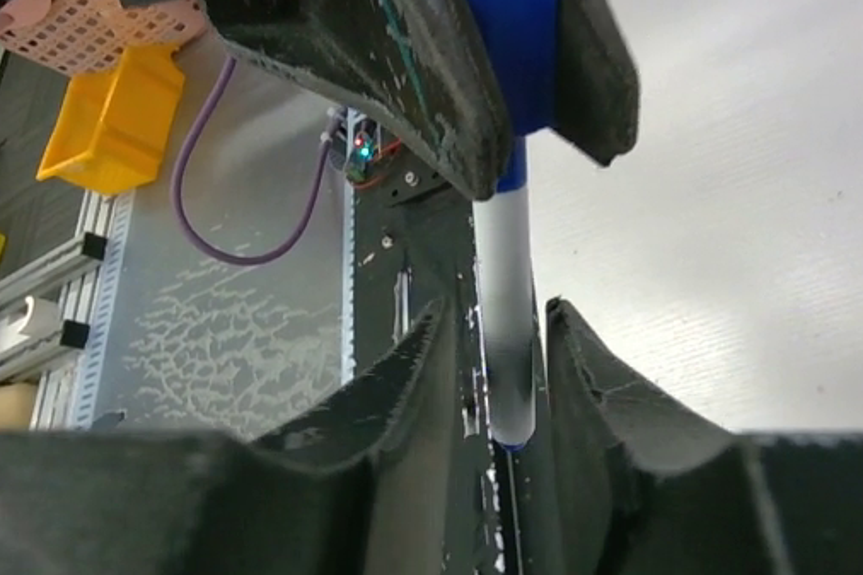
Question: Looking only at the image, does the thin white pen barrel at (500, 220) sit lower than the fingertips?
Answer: No.

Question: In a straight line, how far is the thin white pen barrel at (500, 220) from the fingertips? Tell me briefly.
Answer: 0.047 meters away.

